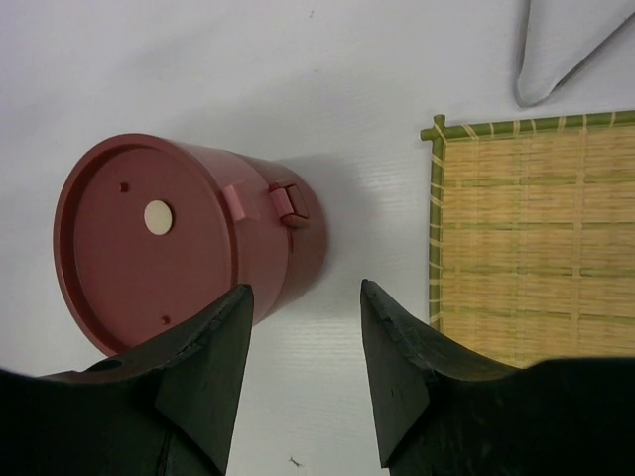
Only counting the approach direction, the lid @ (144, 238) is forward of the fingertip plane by 0.076m.
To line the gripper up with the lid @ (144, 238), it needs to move 0.103m left.
